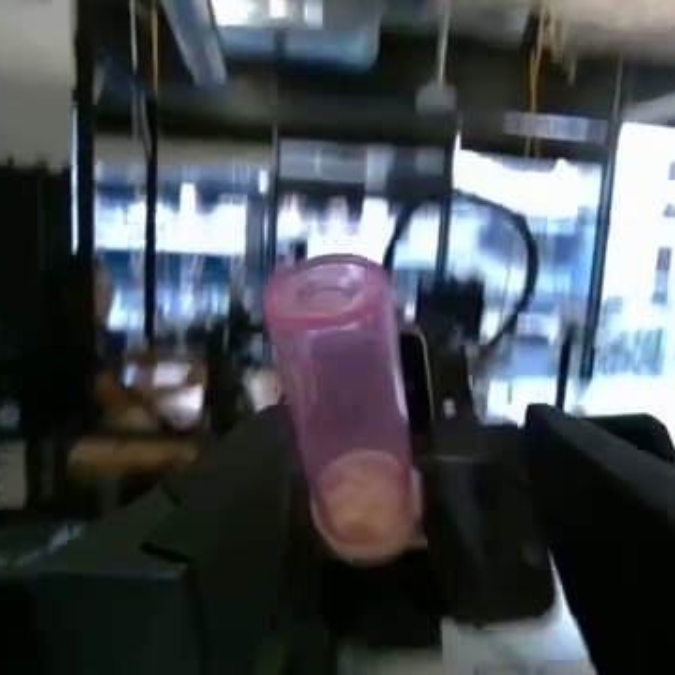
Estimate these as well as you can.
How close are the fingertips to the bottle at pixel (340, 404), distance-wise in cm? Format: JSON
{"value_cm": 1.6}
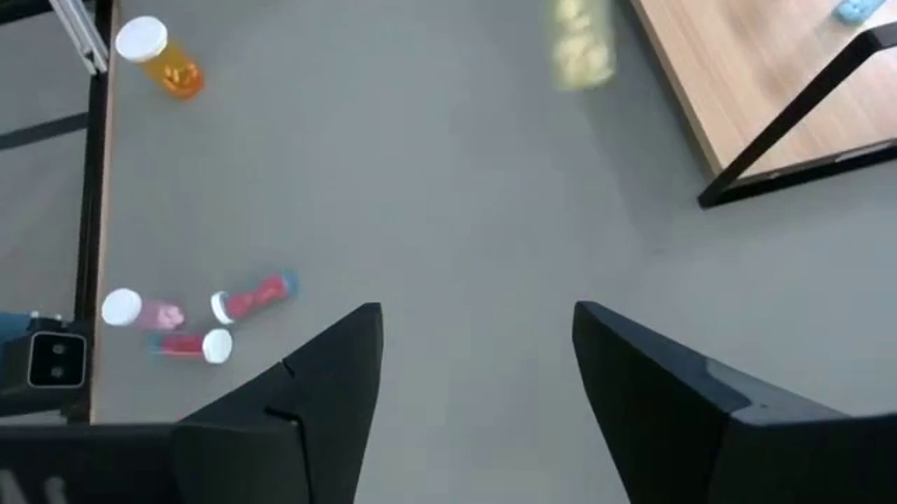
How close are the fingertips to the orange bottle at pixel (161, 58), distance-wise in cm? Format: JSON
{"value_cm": 44.8}
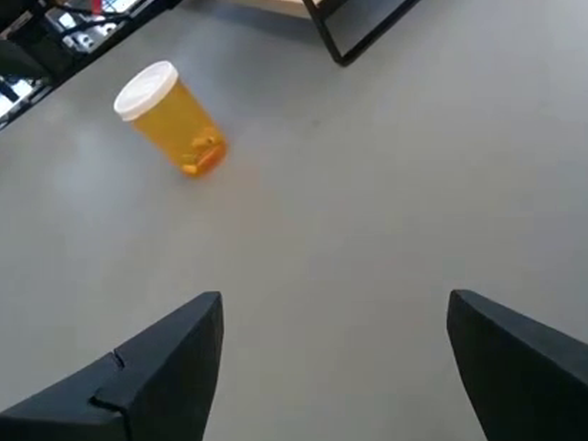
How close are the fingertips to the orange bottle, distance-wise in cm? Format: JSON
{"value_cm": 21.8}
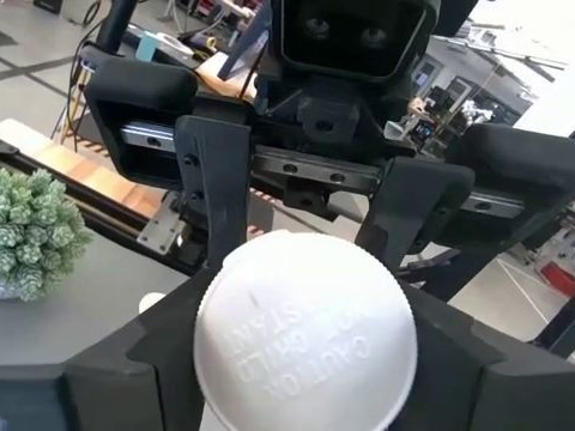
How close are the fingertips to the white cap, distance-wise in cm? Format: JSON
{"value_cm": 3.7}
